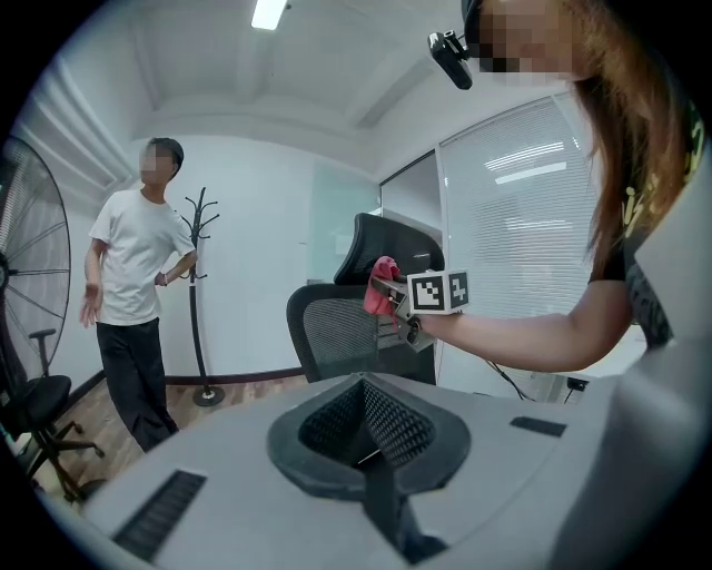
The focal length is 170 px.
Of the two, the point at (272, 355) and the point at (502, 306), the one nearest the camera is the point at (502, 306).
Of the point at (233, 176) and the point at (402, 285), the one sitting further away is the point at (233, 176).
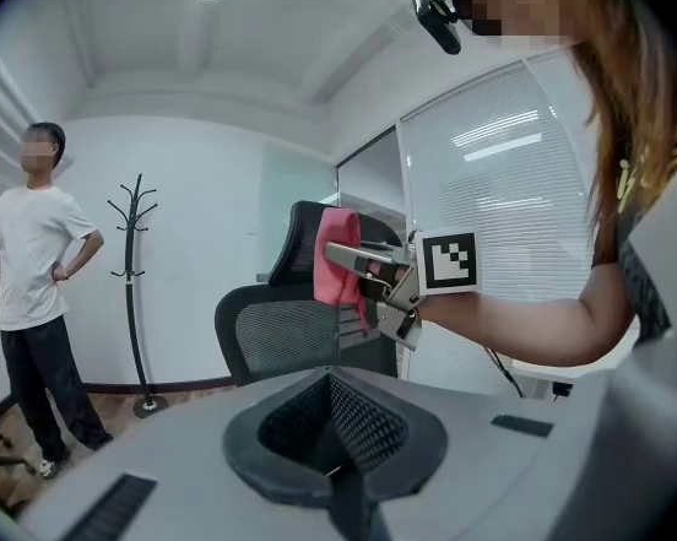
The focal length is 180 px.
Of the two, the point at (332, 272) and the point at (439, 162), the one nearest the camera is the point at (332, 272).
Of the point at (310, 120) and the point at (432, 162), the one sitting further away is the point at (310, 120).
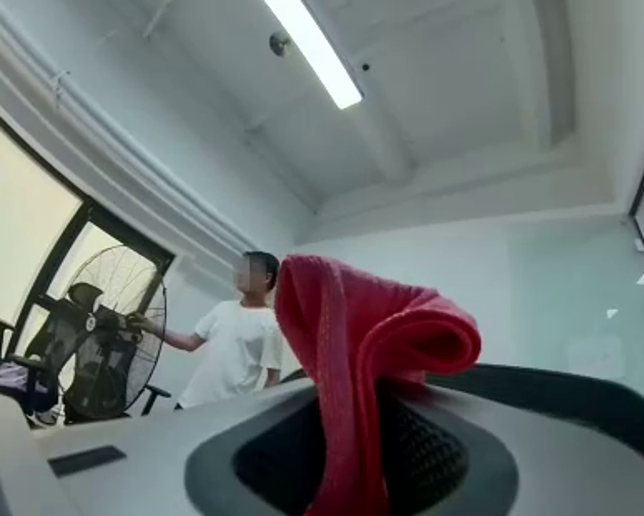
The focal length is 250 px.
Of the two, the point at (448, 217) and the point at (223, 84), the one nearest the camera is the point at (448, 217).
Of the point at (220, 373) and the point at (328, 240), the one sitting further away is the point at (328, 240).
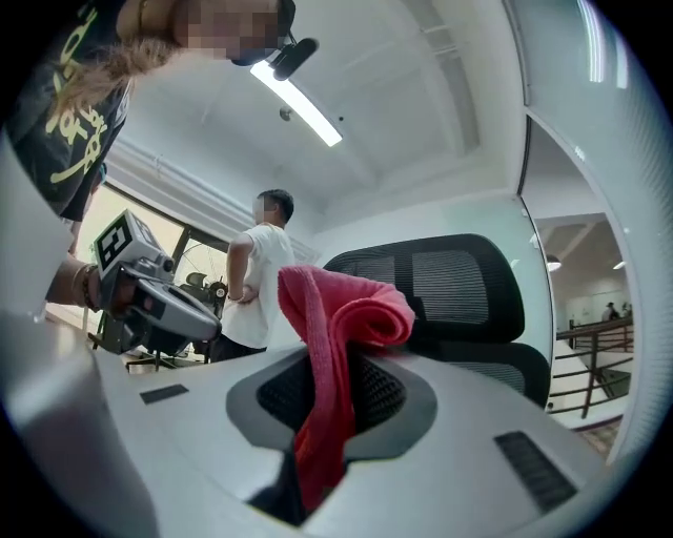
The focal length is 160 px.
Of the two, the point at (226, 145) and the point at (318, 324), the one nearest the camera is the point at (318, 324).
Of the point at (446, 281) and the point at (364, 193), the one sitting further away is the point at (364, 193).
